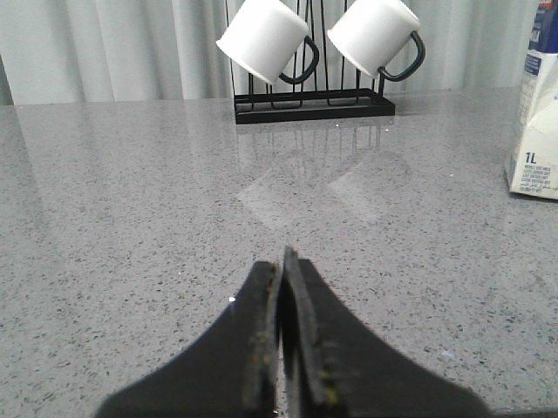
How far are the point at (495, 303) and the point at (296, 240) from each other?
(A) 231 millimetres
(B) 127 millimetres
B
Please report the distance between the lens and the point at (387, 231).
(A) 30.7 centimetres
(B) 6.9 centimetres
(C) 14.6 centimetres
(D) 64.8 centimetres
A
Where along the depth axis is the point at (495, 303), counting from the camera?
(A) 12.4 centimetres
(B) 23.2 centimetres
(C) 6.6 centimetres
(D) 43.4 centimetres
B
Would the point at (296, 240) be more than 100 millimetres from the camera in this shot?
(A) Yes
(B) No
A
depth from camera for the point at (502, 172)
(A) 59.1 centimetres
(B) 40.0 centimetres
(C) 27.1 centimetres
B
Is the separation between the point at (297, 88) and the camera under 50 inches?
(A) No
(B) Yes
B
